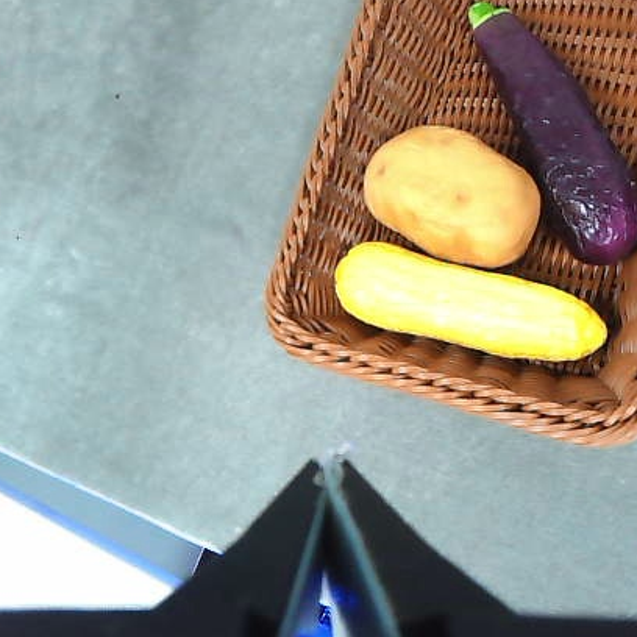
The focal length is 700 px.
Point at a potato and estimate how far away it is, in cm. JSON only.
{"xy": [437, 185], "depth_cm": 32.2}
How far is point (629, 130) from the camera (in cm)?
36.2
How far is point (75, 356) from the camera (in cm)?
45.4
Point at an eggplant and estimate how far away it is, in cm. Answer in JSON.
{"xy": [594, 200], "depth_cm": 31.8}
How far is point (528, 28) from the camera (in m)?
0.394
